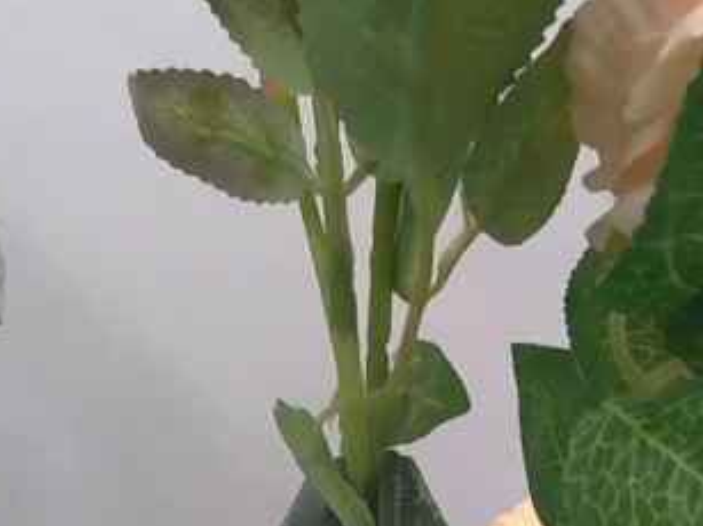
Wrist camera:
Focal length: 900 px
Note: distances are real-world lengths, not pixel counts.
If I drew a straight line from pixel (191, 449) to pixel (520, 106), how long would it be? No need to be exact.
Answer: 0.41 metres.
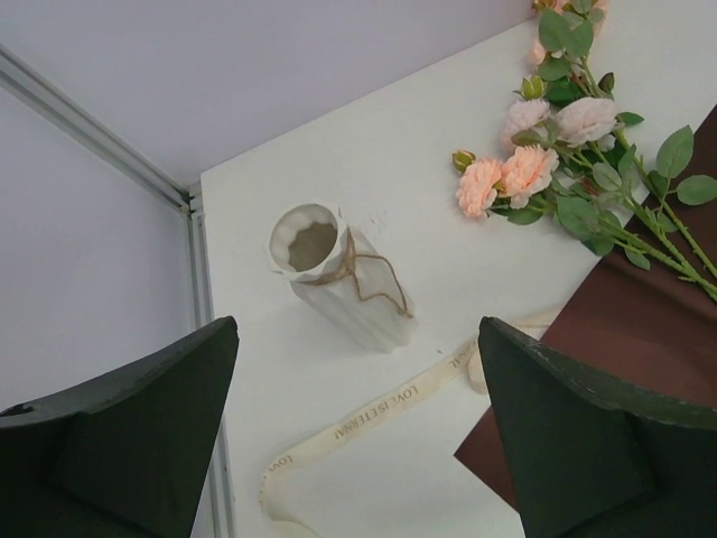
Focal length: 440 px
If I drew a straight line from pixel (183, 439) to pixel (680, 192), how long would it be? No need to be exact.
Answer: 0.55 metres.
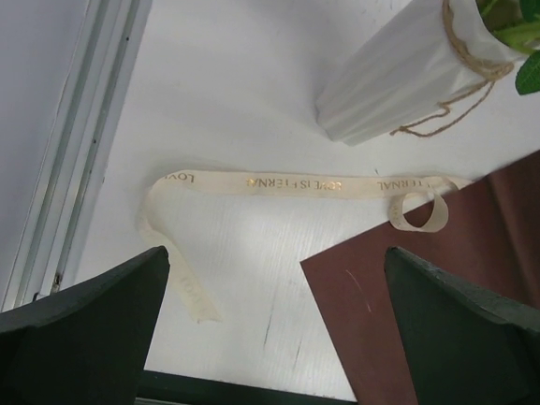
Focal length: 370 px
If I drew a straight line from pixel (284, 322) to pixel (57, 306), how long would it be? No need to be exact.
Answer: 0.35 metres.
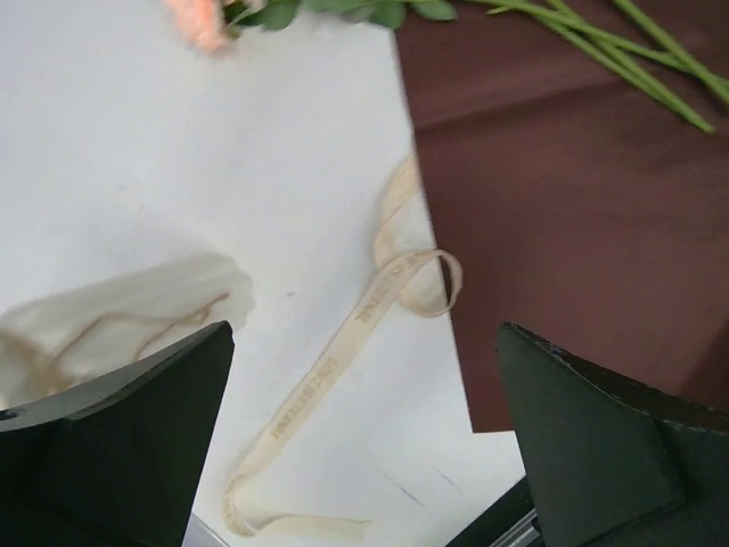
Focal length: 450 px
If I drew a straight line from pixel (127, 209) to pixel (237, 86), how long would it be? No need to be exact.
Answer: 0.17 metres.
